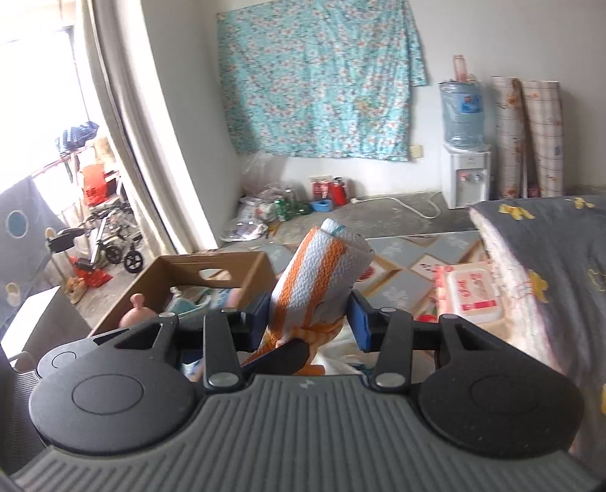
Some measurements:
Need depth of pixel [392, 234] from the camera. In m, please. 1.53
For my depth test, please say which of pixel [229, 108] and pixel [96, 102] is the farther object. pixel [229, 108]
i need the depth for pixel [197, 22]
In m, please. 1.49
